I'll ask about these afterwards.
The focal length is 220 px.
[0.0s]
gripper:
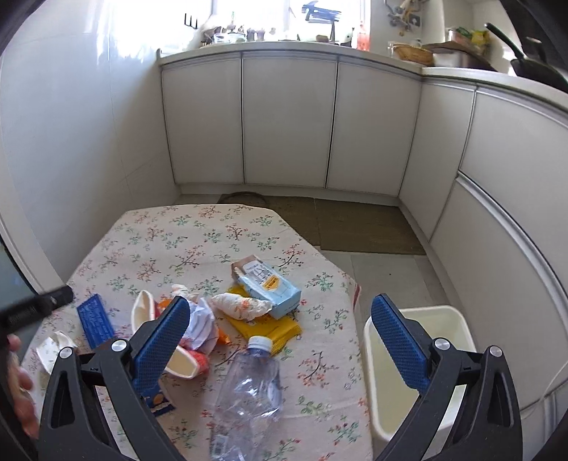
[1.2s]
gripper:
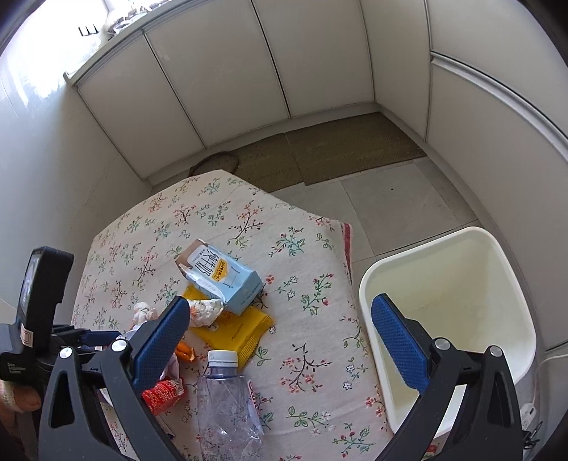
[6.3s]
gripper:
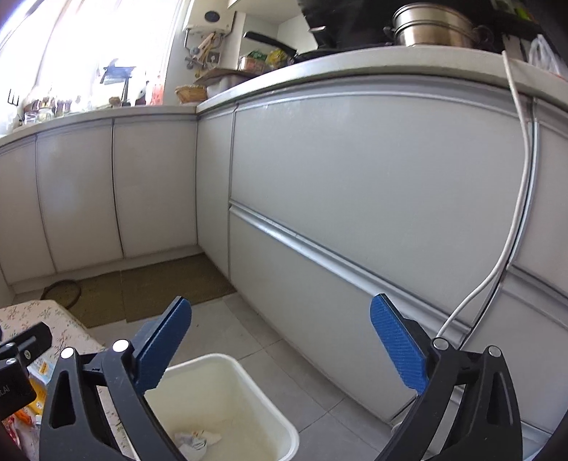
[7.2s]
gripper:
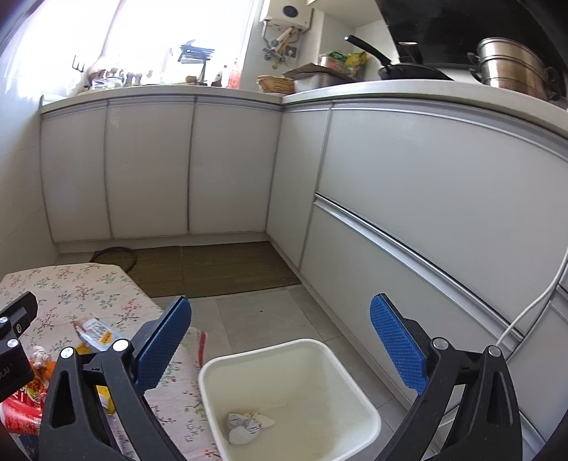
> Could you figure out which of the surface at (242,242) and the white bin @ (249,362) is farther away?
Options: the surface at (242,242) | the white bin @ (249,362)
the surface at (242,242)
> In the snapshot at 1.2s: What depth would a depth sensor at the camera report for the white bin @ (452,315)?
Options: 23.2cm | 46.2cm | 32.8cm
32.8cm
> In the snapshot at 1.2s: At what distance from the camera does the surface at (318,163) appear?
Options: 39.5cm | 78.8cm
78.8cm
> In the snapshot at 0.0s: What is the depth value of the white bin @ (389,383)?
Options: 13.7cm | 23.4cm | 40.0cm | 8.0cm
40.0cm
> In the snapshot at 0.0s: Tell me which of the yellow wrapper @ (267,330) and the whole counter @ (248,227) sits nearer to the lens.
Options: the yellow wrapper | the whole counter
the yellow wrapper
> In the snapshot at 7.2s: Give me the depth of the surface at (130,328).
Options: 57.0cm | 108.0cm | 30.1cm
30.1cm
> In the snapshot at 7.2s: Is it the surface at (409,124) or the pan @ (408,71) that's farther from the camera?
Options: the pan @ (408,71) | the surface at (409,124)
the pan @ (408,71)
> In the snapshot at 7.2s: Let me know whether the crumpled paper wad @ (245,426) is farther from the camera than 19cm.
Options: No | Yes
Yes
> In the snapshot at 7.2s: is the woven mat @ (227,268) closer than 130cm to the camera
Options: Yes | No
Yes
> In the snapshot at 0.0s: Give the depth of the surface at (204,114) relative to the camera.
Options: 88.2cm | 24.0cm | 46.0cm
88.2cm
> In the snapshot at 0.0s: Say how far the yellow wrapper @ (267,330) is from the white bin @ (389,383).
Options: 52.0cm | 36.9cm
36.9cm
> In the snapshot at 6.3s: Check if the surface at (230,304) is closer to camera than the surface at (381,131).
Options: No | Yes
No
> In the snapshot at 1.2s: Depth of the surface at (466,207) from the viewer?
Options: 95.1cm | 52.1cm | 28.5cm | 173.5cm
52.1cm
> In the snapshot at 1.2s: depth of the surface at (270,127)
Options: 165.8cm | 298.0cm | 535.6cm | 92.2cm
92.2cm
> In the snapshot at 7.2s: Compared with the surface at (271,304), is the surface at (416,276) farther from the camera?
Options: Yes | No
No
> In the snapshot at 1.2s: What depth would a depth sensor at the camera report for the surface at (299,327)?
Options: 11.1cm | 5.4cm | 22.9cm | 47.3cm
22.9cm
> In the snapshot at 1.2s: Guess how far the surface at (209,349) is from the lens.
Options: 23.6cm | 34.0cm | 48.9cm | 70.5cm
23.6cm
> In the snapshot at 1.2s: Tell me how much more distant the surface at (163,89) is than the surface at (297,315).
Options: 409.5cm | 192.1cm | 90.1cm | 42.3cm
42.3cm
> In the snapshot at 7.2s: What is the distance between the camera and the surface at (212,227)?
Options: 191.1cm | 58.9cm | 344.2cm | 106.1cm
106.1cm
